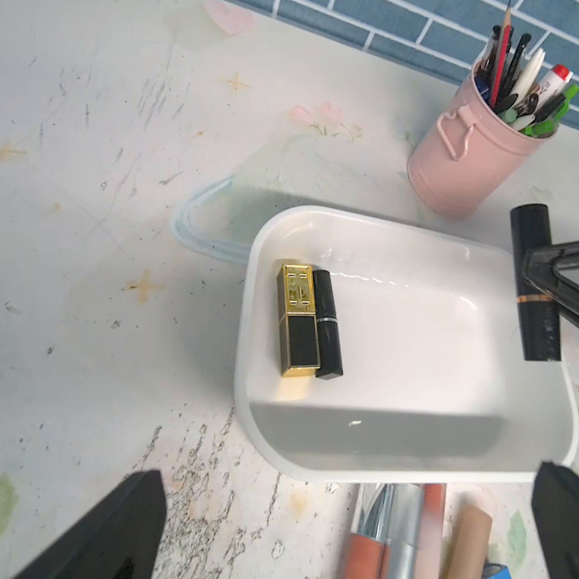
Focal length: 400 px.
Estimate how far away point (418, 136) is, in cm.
46.2
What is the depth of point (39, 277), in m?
0.258
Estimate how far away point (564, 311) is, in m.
0.200
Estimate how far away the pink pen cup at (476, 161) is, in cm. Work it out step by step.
True span ~ 8.3 cm
Edge pixels: (436, 120), (499, 184)
Span in the image = sqrt((499 - 436)**2 + (184 - 120)**2) = 90 px
Distance from the camera = focal length * true span / span in the image = 400 * 8.3 / 90 = 36.9 cm
